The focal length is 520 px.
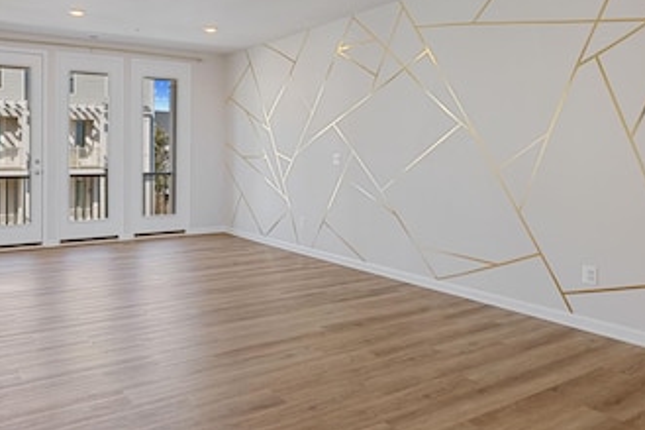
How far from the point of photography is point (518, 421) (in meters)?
2.75

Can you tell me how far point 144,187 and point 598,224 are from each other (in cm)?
558

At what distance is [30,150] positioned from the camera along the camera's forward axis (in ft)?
20.3

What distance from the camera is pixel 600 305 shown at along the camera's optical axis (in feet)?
13.7

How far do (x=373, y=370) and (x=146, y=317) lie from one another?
5.74 feet

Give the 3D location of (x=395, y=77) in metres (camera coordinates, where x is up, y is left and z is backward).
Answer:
(1.39, -0.67, -5.40)

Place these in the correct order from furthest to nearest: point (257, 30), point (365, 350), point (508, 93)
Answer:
point (257, 30) → point (508, 93) → point (365, 350)

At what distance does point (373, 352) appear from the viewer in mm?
3498

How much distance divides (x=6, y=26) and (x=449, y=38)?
5.08 m

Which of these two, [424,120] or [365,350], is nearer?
[365,350]

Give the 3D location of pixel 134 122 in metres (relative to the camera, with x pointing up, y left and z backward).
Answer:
(1.34, 2.75, -7.08)

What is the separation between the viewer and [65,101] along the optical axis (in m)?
6.41

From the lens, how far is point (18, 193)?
625cm

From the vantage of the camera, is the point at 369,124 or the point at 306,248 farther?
the point at 306,248

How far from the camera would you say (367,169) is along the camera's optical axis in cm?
577

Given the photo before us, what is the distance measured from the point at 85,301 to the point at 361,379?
2.45m

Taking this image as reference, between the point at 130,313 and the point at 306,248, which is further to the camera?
the point at 306,248

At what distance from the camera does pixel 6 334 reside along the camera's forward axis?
10.7ft

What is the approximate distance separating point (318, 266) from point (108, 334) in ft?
9.83

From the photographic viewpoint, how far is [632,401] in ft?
10.1

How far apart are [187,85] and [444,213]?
14.6ft

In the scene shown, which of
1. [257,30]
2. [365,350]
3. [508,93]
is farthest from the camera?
[257,30]

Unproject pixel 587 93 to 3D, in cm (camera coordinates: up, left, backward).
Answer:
(88, -181, -412)
